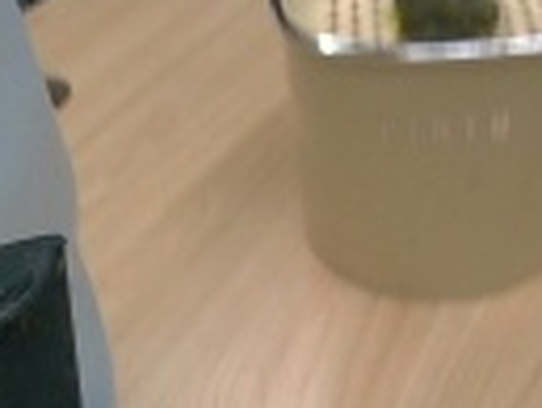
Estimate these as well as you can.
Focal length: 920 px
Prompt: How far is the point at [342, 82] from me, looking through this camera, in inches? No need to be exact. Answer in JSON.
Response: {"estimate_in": 14}

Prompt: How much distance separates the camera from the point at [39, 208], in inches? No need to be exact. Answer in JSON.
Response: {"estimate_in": 7}

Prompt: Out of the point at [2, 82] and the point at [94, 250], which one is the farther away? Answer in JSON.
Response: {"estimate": "point at [94, 250]"}

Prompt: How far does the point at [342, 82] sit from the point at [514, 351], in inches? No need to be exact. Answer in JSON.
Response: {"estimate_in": 5}

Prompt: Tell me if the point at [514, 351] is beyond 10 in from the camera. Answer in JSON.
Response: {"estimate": true}

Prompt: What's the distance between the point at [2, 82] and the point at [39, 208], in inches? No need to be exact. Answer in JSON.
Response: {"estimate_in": 1}

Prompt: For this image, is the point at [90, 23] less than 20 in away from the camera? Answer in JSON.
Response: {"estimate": false}

